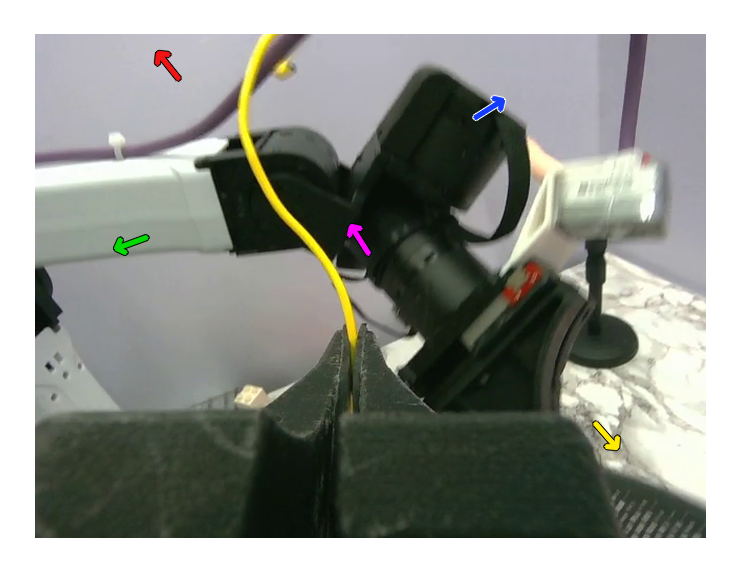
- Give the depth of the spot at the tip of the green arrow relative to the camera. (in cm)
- About 23.6 centimetres.
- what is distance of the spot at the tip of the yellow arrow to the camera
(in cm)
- It's 46.5 centimetres away.
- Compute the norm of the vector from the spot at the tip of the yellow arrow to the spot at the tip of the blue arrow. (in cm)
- About 50.6 centimetres apart.
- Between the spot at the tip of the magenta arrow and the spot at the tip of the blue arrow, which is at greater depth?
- The spot at the tip of the blue arrow, I'd say.
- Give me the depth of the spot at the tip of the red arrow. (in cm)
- Estimated at 49.4 centimetres.
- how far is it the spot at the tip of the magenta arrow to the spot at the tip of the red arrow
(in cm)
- 44.3 centimetres
